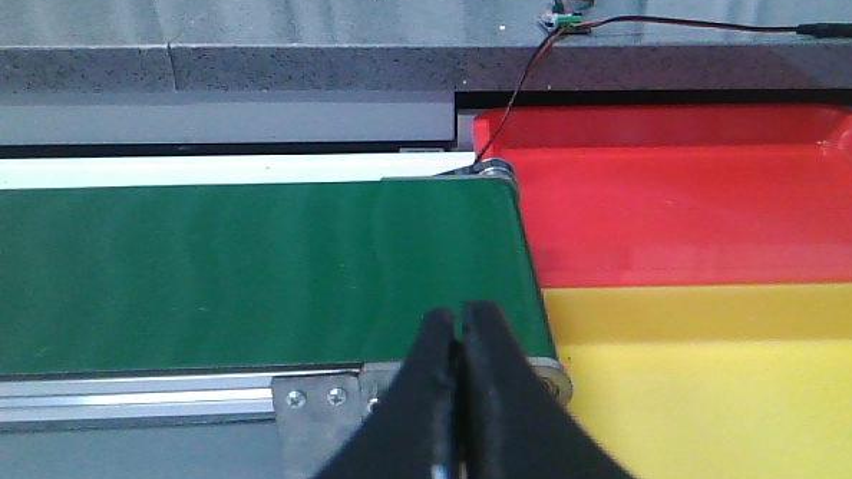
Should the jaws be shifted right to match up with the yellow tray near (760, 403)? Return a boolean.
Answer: true
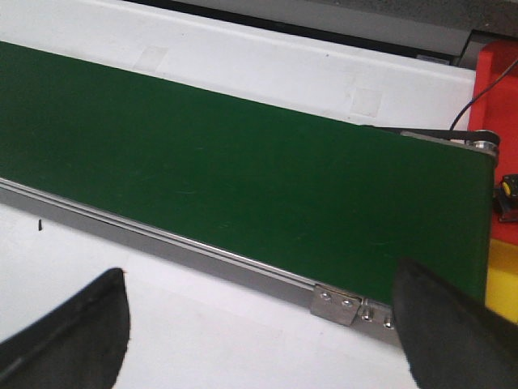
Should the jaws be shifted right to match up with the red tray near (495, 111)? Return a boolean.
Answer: true
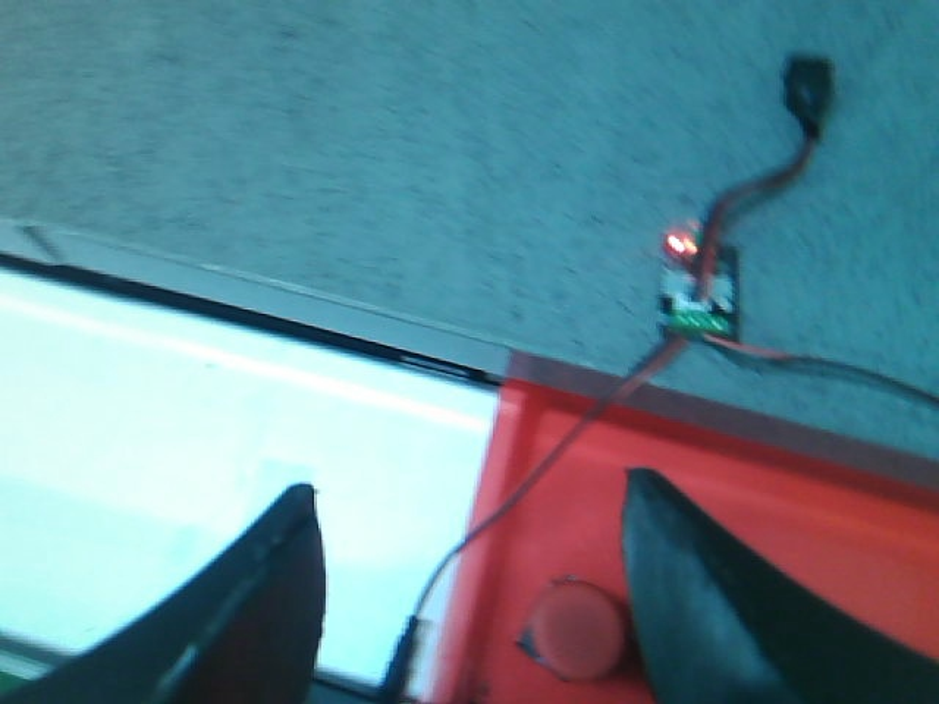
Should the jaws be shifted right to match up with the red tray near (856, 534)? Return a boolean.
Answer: true
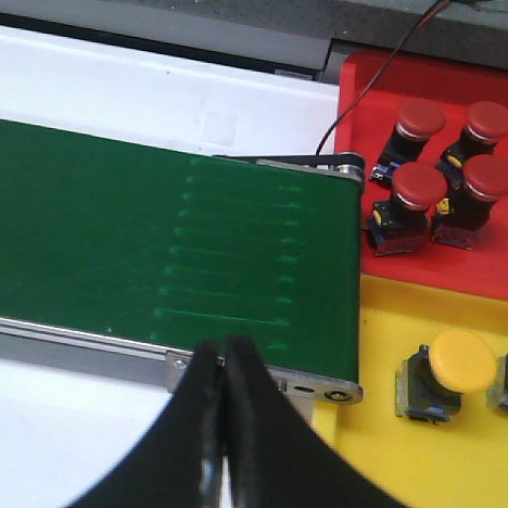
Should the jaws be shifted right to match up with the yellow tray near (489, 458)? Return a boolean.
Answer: true
